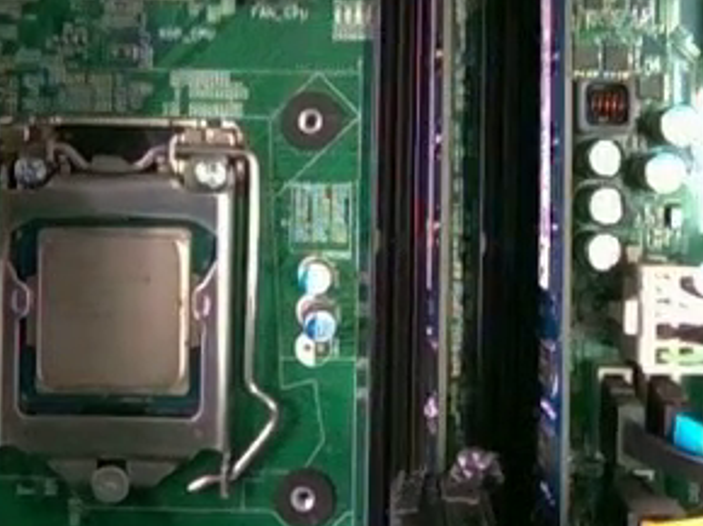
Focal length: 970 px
Q: Hey, how wide's the square metal processor socket (millimetres)? Leave out the unit.
A: 30
Q: Depth to the square metal processor socket, please. Answer in millimetres. Leave out the unit.
A: 187
